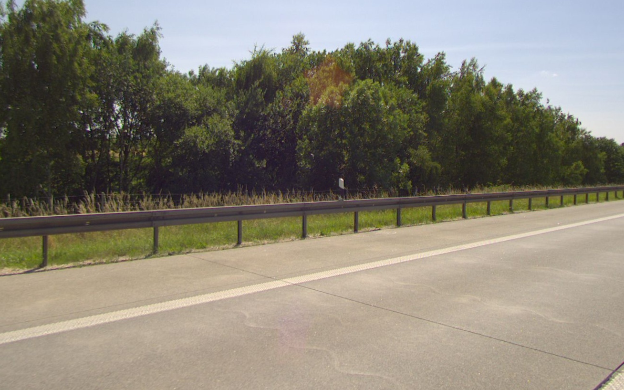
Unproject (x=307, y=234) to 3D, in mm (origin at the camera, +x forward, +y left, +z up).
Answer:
(12216, 118, -957)

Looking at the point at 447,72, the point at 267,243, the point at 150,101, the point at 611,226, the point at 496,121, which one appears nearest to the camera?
the point at 267,243

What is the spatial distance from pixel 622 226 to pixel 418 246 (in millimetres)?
7850

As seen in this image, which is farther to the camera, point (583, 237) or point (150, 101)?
point (150, 101)

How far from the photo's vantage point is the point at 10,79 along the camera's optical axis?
20905 mm

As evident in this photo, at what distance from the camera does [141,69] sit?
24.8 meters

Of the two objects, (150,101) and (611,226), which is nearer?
(611,226)

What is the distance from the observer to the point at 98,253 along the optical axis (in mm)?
8820

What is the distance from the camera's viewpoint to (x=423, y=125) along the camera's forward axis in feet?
121

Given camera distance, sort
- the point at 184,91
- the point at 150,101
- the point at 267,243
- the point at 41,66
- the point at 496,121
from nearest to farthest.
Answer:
the point at 267,243 → the point at 41,66 → the point at 150,101 → the point at 184,91 → the point at 496,121

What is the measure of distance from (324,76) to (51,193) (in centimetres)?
1752

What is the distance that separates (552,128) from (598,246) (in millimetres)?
60076

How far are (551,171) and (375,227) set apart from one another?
59.1 metres

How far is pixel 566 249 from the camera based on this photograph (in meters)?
9.65

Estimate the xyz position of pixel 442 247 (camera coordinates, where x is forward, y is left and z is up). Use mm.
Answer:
(9726, -2560, -994)

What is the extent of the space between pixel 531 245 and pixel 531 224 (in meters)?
4.57

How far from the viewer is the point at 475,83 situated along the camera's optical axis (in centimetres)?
4987

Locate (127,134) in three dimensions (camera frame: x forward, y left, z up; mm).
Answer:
(34096, 13762, 4300)

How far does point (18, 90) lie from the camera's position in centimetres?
2057

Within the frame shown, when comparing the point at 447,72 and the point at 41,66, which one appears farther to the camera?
the point at 447,72

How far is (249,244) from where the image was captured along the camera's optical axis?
9.78 metres

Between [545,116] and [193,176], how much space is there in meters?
50.9

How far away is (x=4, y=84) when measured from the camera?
1987cm
